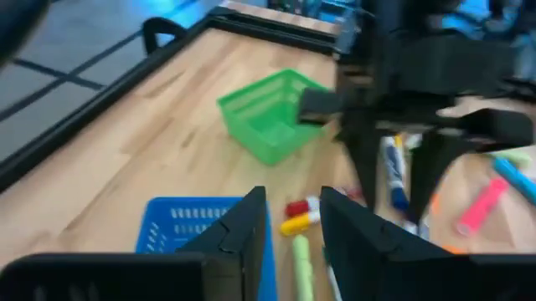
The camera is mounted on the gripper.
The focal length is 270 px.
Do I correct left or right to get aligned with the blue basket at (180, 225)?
left

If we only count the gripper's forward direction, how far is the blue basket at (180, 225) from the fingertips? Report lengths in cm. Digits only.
14.0

